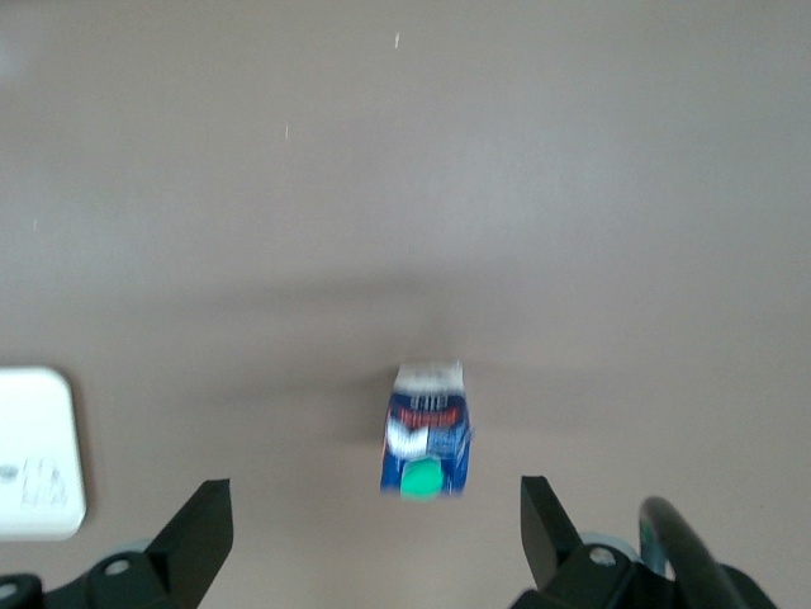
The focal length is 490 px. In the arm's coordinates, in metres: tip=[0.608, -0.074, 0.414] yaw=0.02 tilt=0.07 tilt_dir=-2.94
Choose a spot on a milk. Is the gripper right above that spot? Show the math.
Milk: at (426, 443)
Spot straight below the gripper: (421, 311)
Error right in the image ~ 0.010 m
Error up in the image ~ -0.080 m
Image right, in the arm's axes = (cos(yaw), sin(yaw)) = (cos(0.02), sin(0.02)) = (1.000, 0.020)
Image up, in the arm's axes = (-sin(yaw), cos(yaw)) = (-0.020, 1.000)
Move = error right * image right + error up * image up = 0.010 * (1.000, 0.020) + (-0.080) * (-0.020, 1.000) = (0.012, -0.080) m
Goal = tip + move = (0.608, -0.074) + (0.012, -0.080) = (0.620, -0.154) m
Length of the move = sqrt(0.012**2 + (-0.080)**2) = 0.081 m
Lined up (within 0.02 m)? 0.081 >= 0.02, so no
